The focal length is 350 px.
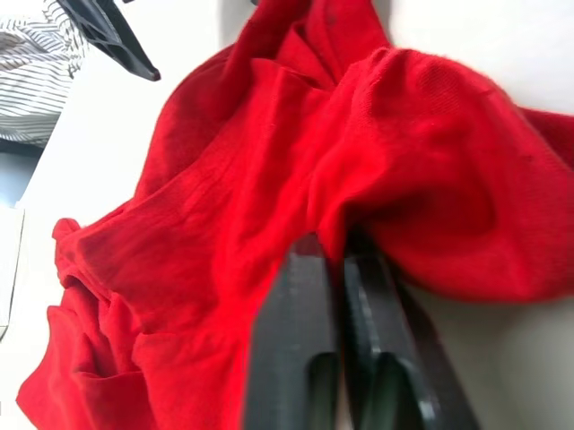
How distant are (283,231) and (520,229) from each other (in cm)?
5.9

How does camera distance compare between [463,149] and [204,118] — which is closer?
[463,149]

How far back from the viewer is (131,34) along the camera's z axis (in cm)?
15.2

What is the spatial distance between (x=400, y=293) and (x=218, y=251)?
72 millimetres

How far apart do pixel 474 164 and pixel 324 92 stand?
71mm

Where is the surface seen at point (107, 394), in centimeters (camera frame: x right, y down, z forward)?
(-6.0, 6.0, 11.6)

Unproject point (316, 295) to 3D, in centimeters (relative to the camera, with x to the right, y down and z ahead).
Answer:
(0.5, 1.5, 6.4)

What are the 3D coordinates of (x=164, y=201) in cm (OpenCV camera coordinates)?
(-4.7, -0.5, 13.6)

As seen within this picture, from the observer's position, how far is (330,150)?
96mm

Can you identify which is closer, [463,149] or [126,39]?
[463,149]

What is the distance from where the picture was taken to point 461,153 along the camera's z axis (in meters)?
0.076

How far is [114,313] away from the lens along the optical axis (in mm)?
133

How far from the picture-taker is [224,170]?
141mm

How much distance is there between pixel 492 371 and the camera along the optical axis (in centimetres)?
7.2

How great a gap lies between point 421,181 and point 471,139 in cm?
1.5

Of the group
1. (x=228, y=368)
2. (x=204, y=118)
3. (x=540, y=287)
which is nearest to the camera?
(x=540, y=287)

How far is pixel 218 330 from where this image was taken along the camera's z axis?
10.6cm

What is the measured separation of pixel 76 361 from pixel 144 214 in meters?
0.086

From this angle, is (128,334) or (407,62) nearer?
(407,62)

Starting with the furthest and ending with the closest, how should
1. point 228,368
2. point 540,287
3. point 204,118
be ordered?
point 204,118 > point 228,368 > point 540,287

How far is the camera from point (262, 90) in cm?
14.1

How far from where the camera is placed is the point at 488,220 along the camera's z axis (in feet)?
0.239
